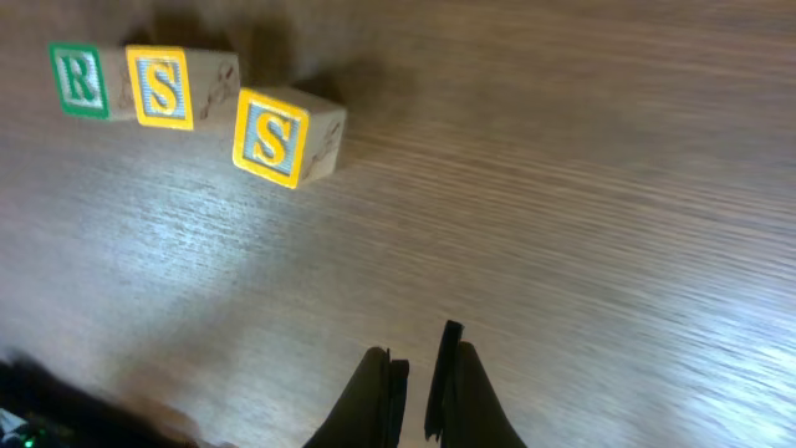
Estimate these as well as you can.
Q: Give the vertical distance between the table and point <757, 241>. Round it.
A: 0.00 metres
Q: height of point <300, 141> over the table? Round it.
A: 0.03 metres
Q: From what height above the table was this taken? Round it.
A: 0.17 metres
